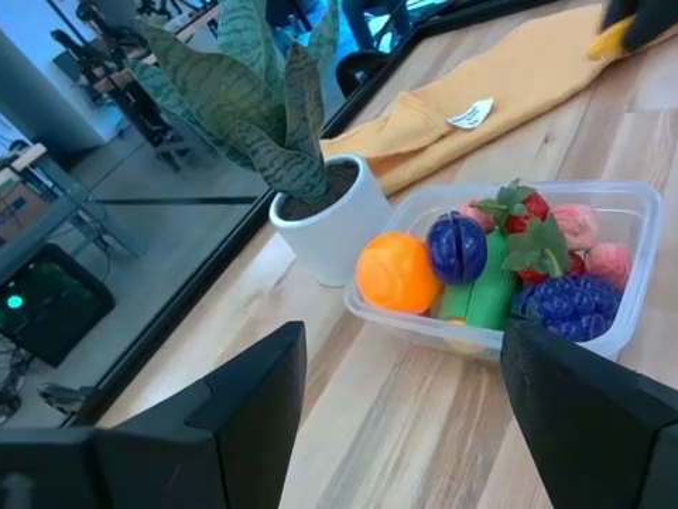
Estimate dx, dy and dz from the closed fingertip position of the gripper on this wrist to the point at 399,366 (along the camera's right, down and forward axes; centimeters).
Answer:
(2.7, 5.7, 20.2)

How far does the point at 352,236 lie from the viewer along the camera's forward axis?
1.217ft

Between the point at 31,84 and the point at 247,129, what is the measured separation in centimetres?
568.0

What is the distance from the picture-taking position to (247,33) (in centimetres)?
36.2

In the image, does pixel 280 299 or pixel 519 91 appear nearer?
pixel 280 299

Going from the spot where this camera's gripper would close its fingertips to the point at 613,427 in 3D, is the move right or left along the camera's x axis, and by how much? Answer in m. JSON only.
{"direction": "right", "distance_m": 0.025}

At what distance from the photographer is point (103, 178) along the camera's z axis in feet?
16.808

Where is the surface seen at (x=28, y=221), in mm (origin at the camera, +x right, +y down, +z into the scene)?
(-2030, -217, 3062)

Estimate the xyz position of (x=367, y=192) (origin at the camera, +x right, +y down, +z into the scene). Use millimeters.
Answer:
(24, -49, 368)

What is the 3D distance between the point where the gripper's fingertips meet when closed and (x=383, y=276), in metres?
0.168

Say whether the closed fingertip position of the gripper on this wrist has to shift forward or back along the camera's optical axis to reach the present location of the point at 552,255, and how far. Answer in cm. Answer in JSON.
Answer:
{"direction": "forward", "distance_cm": 14.4}

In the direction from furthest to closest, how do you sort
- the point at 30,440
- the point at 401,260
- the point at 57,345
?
the point at 57,345 > the point at 401,260 > the point at 30,440

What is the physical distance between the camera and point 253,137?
0.320 metres

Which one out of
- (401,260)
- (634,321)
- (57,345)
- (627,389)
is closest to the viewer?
(627,389)

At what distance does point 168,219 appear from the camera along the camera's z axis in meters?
3.313

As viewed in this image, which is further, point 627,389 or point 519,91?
point 519,91

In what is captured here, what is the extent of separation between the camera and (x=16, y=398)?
2.571 metres

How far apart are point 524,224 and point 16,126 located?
5.988 metres

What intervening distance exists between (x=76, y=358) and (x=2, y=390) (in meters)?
0.524

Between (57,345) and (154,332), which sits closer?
(154,332)

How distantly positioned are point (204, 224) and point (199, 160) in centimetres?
123.6

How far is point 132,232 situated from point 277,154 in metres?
3.505

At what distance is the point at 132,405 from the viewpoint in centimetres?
43.2

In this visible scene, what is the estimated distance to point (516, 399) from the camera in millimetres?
95

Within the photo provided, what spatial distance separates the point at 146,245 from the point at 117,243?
0.978 ft

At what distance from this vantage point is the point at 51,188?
119.69 inches

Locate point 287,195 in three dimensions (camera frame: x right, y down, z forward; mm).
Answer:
(-45, -52, 408)
